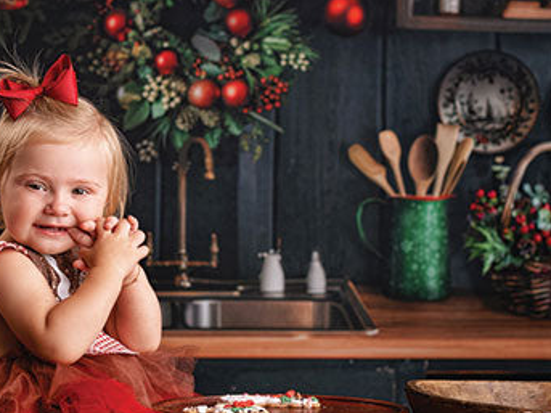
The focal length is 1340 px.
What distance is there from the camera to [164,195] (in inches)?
156

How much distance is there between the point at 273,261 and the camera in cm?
384

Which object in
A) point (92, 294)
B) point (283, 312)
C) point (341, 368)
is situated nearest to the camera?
point (92, 294)

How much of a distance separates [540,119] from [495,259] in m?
0.59

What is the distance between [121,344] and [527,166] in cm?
238

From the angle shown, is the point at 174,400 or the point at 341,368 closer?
the point at 174,400

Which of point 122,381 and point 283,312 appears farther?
point 283,312

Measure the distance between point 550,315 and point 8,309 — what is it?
6.94ft

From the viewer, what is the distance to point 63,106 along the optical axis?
75.1 inches

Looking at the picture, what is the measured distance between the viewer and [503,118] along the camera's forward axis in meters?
4.10

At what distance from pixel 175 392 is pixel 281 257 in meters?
2.08

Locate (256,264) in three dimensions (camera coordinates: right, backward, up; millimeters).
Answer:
(-58, -4015, -172)

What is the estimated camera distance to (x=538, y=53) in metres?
4.12

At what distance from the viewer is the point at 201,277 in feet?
13.0

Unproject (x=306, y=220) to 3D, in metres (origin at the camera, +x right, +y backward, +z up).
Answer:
(0.09, -4.05, -0.04)

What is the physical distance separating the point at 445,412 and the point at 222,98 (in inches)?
87.8

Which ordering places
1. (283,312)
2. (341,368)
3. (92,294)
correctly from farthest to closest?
(283,312), (341,368), (92,294)

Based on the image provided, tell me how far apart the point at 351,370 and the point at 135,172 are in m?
1.04

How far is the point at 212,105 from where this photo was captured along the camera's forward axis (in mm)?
3890

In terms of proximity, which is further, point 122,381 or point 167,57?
point 167,57

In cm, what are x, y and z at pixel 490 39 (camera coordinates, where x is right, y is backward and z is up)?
(64, -411, 50)

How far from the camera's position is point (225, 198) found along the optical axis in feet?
13.2

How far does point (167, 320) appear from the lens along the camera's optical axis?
374 centimetres
